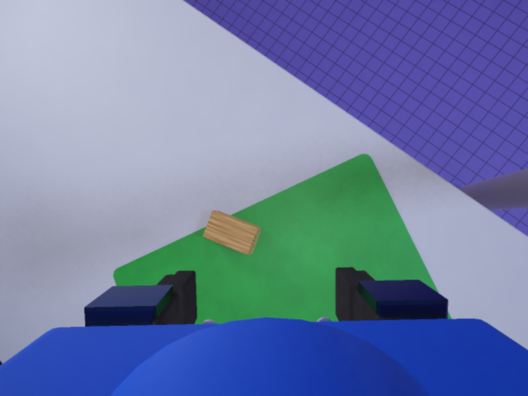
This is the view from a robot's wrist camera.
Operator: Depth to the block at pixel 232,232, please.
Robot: 0.457 m
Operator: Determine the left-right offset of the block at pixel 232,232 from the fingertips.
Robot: left by 0.042 m
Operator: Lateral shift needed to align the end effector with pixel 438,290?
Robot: right by 0.214 m
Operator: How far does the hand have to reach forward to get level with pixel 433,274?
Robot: 0.271 m
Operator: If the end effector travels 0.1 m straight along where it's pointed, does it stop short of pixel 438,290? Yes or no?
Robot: yes
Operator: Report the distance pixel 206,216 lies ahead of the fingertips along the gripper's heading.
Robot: 0.341 m
